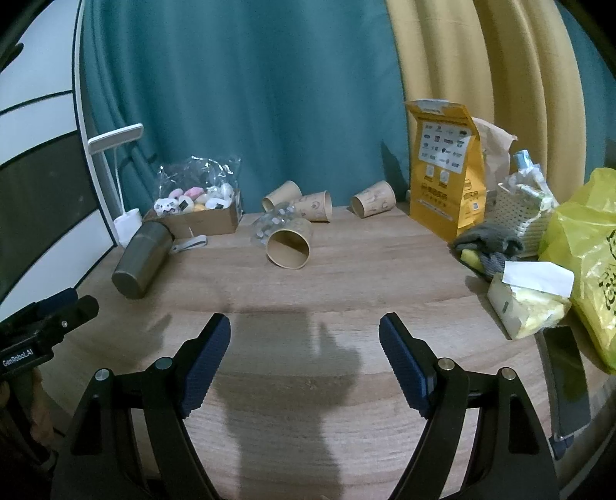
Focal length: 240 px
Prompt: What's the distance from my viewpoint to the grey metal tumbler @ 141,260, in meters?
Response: 0.357

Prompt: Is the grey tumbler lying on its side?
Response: Yes, it is.

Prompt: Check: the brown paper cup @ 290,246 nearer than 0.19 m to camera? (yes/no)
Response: No

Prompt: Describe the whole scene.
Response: A wood-grain table stands in front of teal and yellow curtains, with black robot arms reaching in from the near side and the left. Several brown paper cups lie on their sides toward the back, near a grey tumbler, a white lamp and a box of small toys. On the right are an orange-yellow bag, a white basket, a dark cloth, a packet, a phone and a yellow-green plastic bag.

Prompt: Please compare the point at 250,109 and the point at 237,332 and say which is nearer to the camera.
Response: point at 237,332

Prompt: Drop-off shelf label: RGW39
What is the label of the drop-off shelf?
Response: RGW39

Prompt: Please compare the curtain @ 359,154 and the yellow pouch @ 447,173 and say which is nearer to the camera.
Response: yellow pouch

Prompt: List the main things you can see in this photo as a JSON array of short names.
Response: ["table", "teal curtain", "yellow curtain", "white lamp", "grey tumbler", "cardboard box with small toys", "paper cups", "orange-yellow bag", "white basket", "dark grey cloth", "white and yellow packet", "phone", "yellow-green plastic bag", "black robot arms"]

